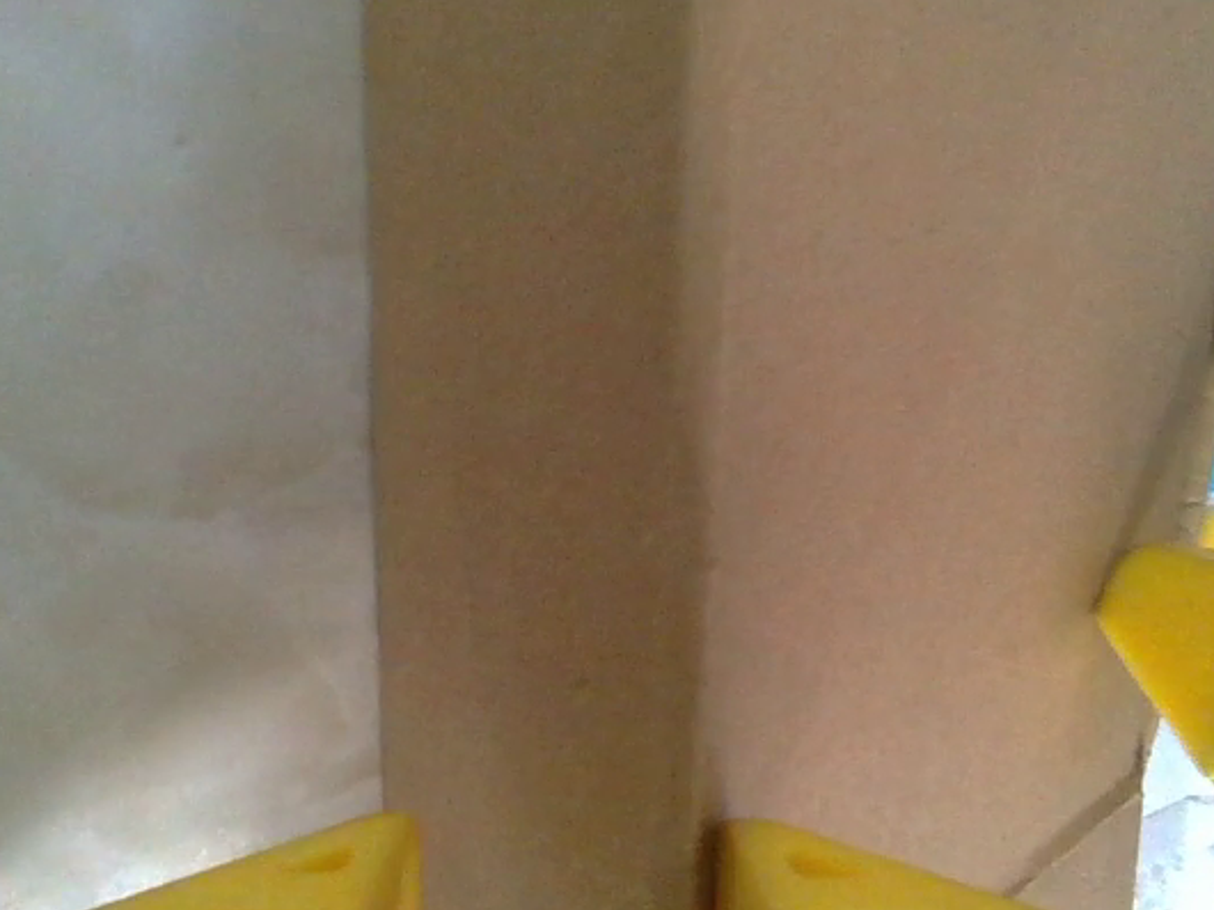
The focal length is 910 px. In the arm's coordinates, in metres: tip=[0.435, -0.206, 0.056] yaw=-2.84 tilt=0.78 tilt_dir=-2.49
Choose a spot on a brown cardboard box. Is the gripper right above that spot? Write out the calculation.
Brown cardboard box: at (795, 296)
Spot straight below the gripper: (567, 861)
Error right in the image ~ 0.021 m
Error up in the image ~ 0.057 m
Image right, in the arm's axes = (cos(yaw), sin(yaw)) = (cos(-2.84), sin(-2.84)) = (-0.955, -0.297)
Image up, in the arm's axes = (-sin(yaw), cos(yaw)) = (0.297, -0.955)
Move = error right * image right + error up * image up = 0.021 * (-0.955, -0.297) + 0.057 * (0.297, -0.955) = (-0.003, -0.061) m
Goal = tip + move = (0.435, -0.206) + (-0.003, -0.061) = (0.432, -0.267) m
Length of the move = sqrt((-0.003)**2 + (-0.061)**2) = 0.061 m
Lined up (within 0.02 m)? 0.061 >= 0.02, so no
